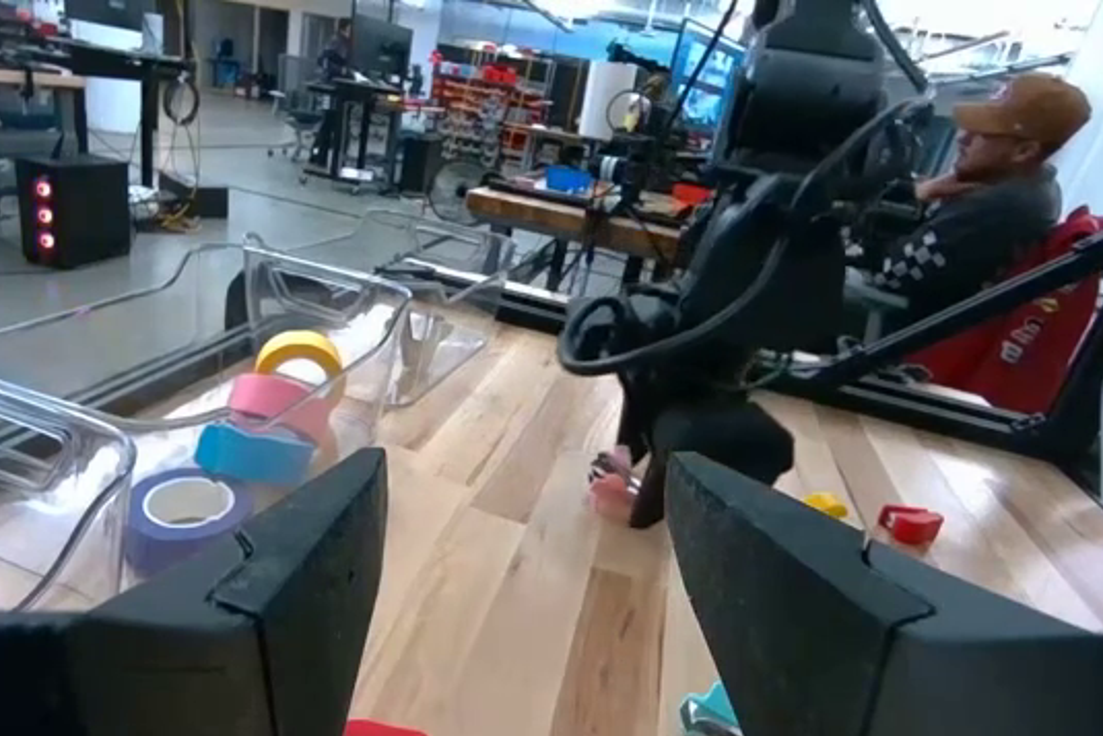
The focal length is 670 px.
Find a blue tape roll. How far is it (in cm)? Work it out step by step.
Pixel: (262, 456)
Edges: (199, 446), (310, 460)
Apparent span = √((310 - 199)² + (460 - 446)²) = 112 px
Real span ≈ 6.1 cm
Distance = focal length · real span / apparent span = 670 · 6.1 / 112 = 36.5 cm
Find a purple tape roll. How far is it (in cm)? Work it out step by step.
Pixel: (188, 506)
Edges: (125, 538), (235, 482)
Apparent span = √((235 - 125)² + (538 - 482)²) = 123 px
Real span ≈ 5.8 cm
Distance = focal length · real span / apparent span = 670 · 5.8 / 123 = 31.6 cm
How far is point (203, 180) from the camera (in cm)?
477.0
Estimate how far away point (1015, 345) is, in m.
1.27
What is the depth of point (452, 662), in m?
0.31
